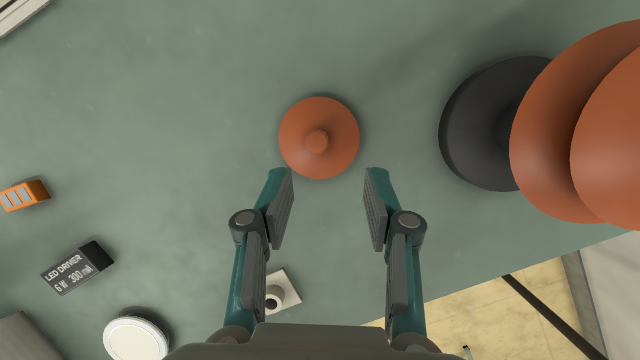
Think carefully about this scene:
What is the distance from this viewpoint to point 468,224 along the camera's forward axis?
9.94 inches

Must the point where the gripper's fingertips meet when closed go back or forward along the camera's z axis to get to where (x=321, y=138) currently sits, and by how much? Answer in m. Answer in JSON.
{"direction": "forward", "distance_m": 0.066}

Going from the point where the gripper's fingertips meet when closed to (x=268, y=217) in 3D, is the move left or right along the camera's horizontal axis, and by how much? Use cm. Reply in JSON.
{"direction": "left", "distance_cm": 2.8}

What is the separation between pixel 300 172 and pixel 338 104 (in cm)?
7.6

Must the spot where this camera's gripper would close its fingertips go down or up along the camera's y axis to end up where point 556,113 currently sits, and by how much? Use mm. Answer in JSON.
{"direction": "up", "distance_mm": 46}

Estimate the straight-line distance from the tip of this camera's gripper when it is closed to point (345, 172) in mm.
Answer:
113

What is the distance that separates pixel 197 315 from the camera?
0.991ft

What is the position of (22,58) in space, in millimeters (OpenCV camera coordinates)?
(-298, -122, 234)

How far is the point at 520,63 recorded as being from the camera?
0.639ft

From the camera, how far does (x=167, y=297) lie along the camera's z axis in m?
0.297

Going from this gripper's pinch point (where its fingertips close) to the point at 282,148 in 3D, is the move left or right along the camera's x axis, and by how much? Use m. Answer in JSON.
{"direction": "left", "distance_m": 0.042}

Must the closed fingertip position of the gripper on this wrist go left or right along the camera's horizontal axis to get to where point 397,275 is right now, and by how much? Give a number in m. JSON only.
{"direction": "right", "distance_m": 0.021}

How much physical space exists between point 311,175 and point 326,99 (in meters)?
0.075

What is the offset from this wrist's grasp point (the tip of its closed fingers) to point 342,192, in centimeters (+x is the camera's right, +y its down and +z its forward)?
(2.0, 0.4, 11.5)

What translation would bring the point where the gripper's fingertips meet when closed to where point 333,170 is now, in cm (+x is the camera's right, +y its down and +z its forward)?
(0.9, -1.9, 9.8)

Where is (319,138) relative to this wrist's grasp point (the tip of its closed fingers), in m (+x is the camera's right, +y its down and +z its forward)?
(-0.005, -0.045, 0.066)

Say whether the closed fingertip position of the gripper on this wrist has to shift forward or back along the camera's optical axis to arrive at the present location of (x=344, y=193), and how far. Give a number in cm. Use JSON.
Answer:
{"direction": "forward", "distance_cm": 11.5}

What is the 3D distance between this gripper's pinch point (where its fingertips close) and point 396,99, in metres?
0.143

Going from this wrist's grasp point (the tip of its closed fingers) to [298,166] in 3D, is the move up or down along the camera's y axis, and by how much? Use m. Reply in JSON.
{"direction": "up", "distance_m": 0.023}

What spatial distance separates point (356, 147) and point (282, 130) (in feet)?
0.243
